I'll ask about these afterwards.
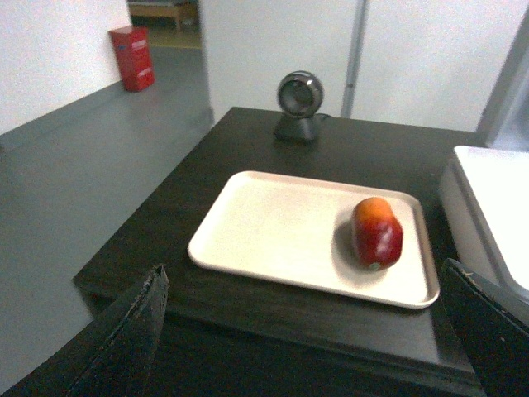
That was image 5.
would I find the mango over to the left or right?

right

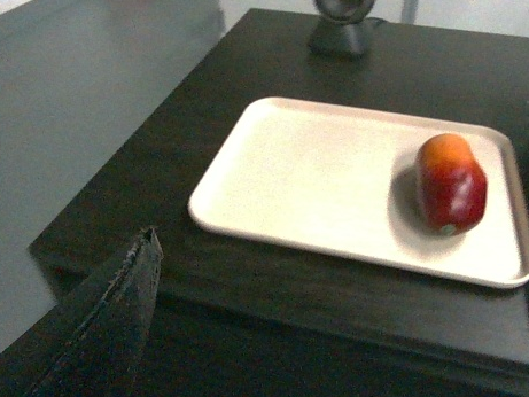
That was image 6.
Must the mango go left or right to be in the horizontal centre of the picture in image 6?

left

